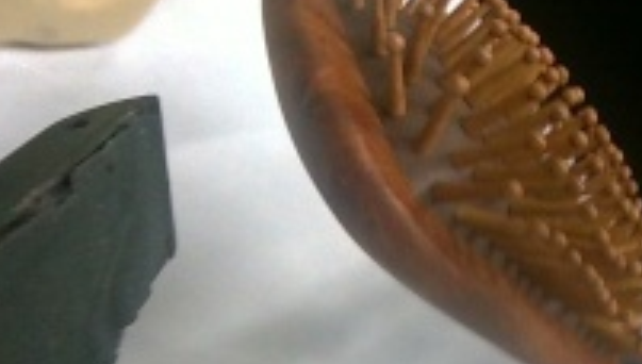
distance from camera to point (129, 30) in inches? Return JSON.
Answer:
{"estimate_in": 11}
Length of the straight line joining point (186, 269) and point (116, 292) in inches? Return JSON.
Answer:
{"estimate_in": 7}
I need the actual distance from point (442, 330) to point (129, 30), not the on-screen one. [inches] Return JSON.
Answer:
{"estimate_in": 7}
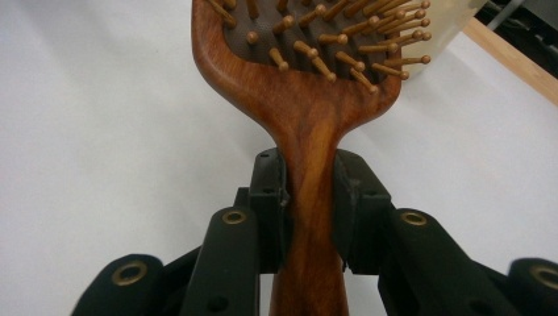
distance from camera to point (353, 217) in inches? Return JSON.
Answer:
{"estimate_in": 3}
Length of the straight line joining point (20, 29) and point (148, 225) in inches? Return JSON.
Answer:
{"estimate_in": 7}
I need the actual distance from point (353, 217) to point (250, 124), not the on-screen one. [inches] Return JSON.
Answer:
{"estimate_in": 6}
